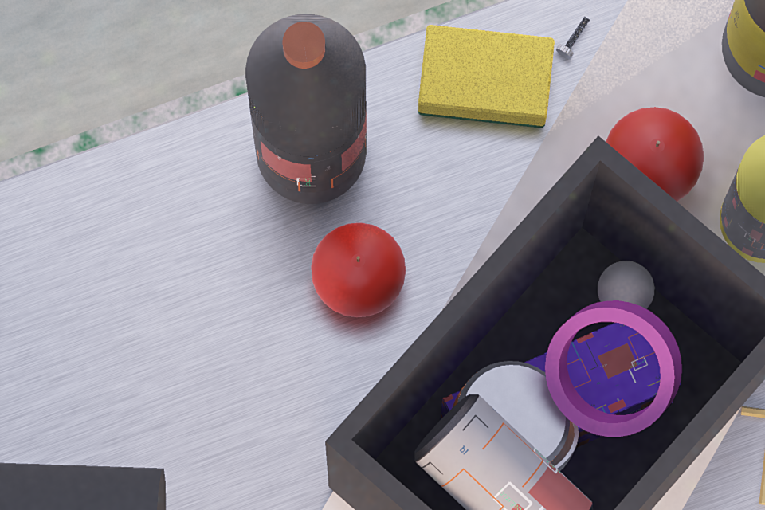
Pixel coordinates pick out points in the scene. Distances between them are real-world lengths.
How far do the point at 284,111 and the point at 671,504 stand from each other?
0.458m

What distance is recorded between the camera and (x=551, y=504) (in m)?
2.391

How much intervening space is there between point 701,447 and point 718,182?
9.44 inches

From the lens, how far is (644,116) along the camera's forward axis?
8.585 feet

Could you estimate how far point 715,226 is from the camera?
2664mm

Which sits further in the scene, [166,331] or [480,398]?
[166,331]

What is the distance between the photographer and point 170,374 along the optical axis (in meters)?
2.639

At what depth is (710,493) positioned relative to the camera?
2.621 m

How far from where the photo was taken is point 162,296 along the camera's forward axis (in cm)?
265.3

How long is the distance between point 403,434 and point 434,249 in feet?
0.495

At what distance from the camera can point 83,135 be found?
3.521m

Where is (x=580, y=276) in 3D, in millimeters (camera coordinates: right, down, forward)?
(156, 17, 2652)

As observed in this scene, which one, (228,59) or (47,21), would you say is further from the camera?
(228,59)

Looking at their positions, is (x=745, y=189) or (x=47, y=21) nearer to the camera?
(x=745, y=189)

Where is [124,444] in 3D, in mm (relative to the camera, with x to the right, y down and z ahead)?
(-201, 148, 2627)

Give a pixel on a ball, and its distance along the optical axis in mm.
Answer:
(626, 284), 2521 mm

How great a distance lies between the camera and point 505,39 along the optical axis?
8.740 ft

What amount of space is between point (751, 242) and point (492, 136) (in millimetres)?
229

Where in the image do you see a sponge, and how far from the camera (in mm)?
[485, 76], 2657 mm
